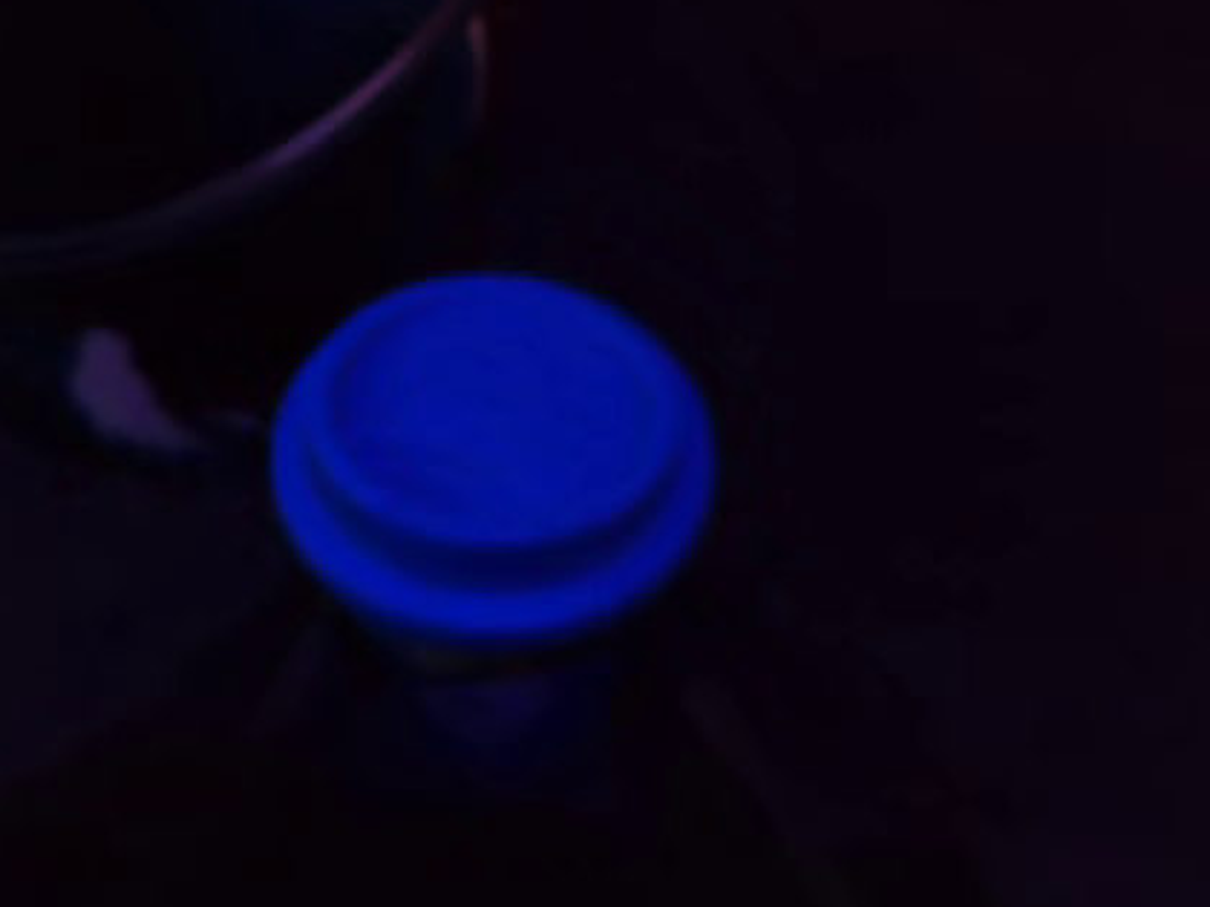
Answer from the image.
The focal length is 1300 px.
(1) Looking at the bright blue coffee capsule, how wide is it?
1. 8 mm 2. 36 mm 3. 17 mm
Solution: 2. 36 mm
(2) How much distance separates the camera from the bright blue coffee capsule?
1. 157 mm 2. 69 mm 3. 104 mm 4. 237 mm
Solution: 3. 104 mm
